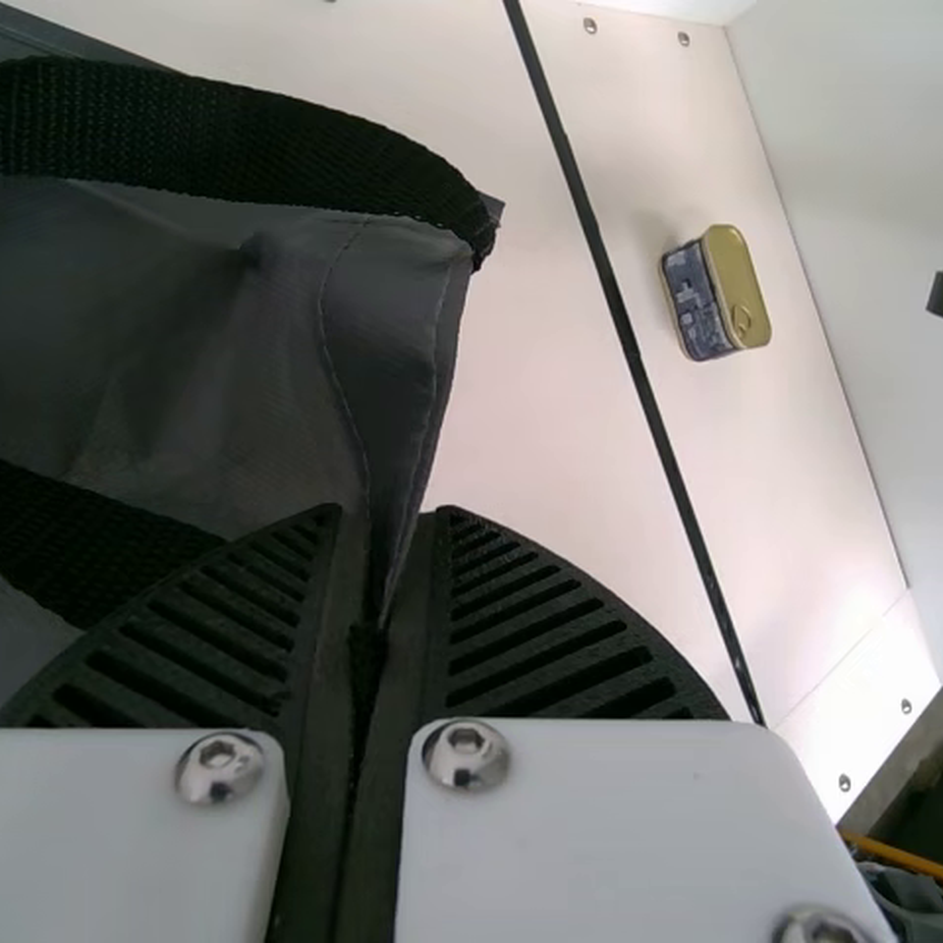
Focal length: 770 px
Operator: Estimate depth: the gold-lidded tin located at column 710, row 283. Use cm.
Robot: Estimated at 58.1 centimeters.
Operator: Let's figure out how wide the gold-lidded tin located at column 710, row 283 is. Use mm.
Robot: My estimate is 68 millimeters.
